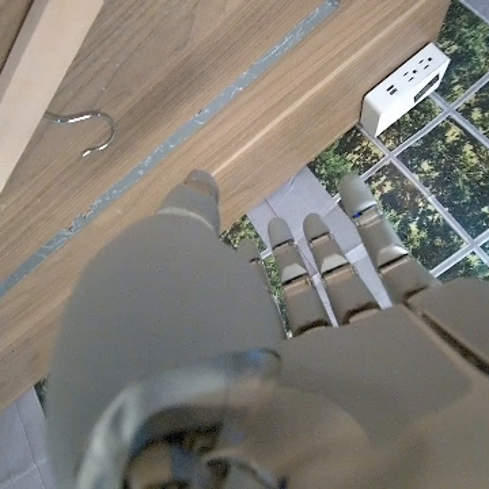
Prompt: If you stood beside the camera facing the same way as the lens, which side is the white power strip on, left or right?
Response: right

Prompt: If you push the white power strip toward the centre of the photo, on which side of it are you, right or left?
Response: right

